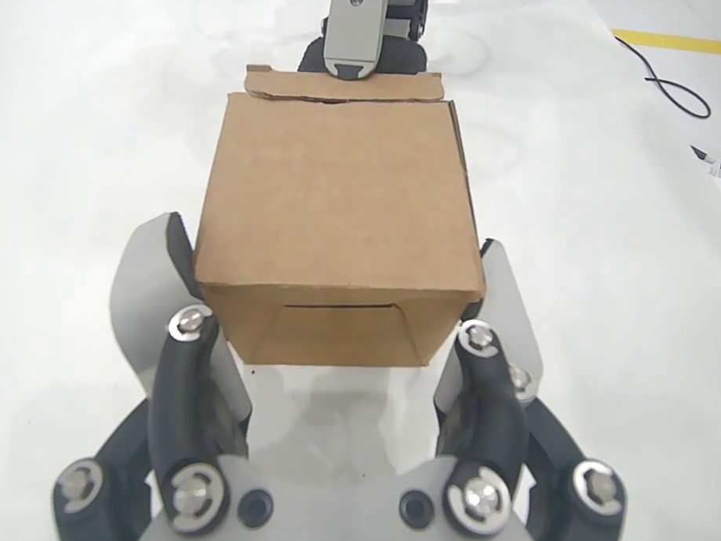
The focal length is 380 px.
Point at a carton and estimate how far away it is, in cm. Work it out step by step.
Pixel: (331, 189)
Edges: (202, 214), (474, 219)
Apparent size = sqrt((474 - 202)**2 + (219 - 214)**2) = 272 px
Physical size ~ 7.9 cm
Depth = focal length * physical size / apparent size = 380 * 7.9 / 272 = 11.0 cm
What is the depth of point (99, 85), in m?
0.252
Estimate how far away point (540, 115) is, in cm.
26.5
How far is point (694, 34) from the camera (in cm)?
146.0
